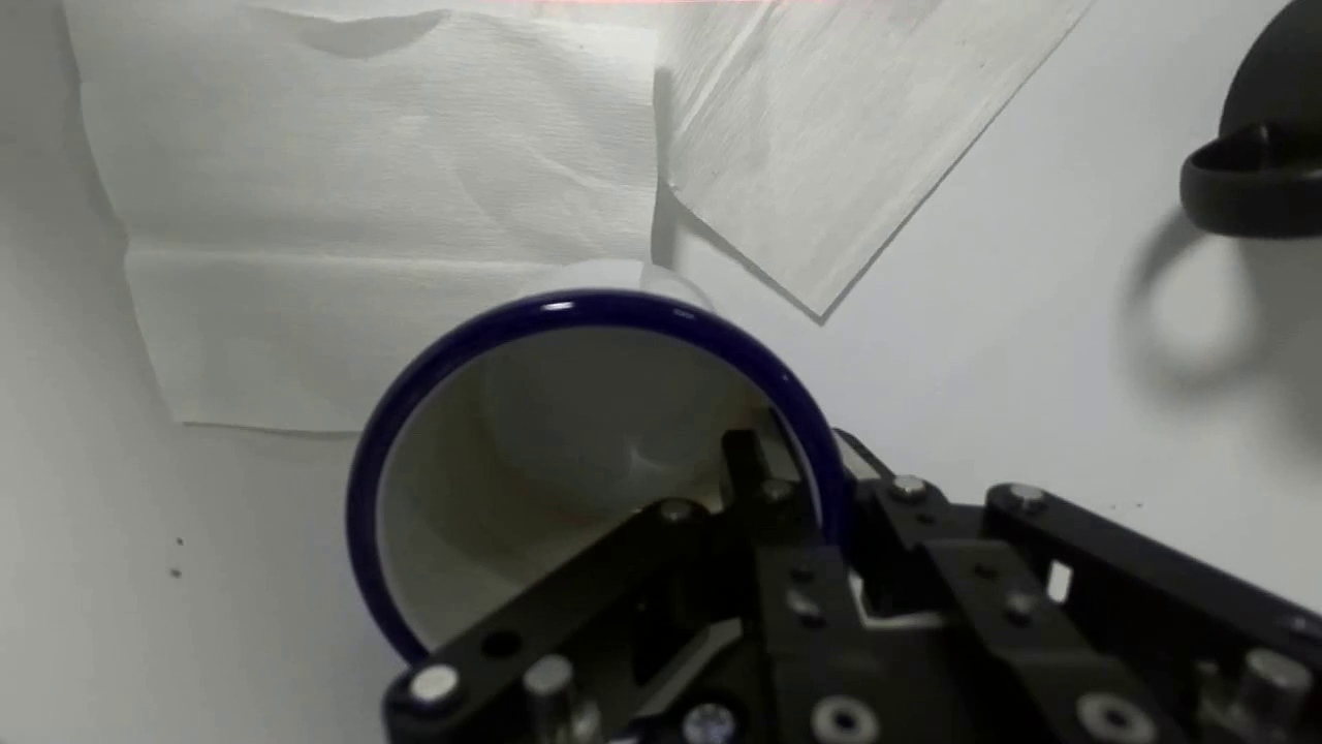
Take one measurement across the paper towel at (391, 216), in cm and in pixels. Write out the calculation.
True size ≈ 19.4 cm
Opposite edges: (119, 216), (653, 216)
Apparent size = 653 - 119 = 534 px
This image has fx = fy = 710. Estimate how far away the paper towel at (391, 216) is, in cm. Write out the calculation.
Distance from the camera = focal length · true size / apparent size = 710 · 19.4 / 534 = 25.8 cm
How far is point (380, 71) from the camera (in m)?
0.237
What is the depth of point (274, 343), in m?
0.276
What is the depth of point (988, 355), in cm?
27.6
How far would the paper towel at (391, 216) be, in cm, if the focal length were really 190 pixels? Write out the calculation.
Distance from the camera = focal length · true size / apparent size = 190 · 19.4 / 534 = 6.9 cm
